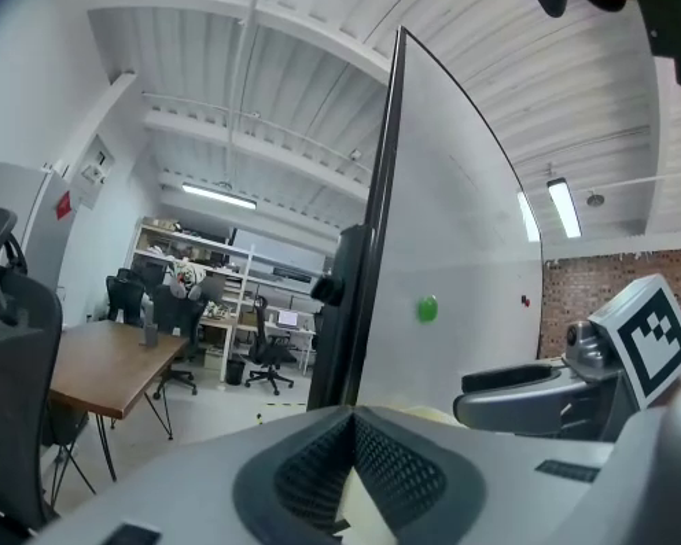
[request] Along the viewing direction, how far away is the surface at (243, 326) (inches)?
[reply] 131.1
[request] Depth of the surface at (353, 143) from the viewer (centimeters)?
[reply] 224.4
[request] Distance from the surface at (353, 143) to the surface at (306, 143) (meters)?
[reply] 0.565
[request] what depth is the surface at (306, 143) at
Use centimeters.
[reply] 235.3
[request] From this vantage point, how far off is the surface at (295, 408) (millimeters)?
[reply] 2037
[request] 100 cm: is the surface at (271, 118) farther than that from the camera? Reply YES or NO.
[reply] YES
